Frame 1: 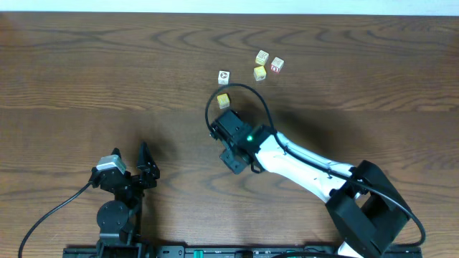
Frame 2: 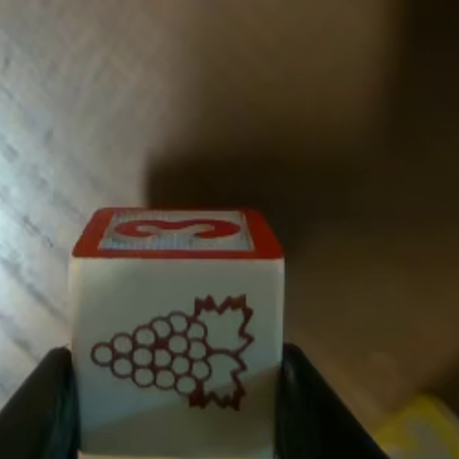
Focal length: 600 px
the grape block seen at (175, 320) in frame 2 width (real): 3.0 centimetres
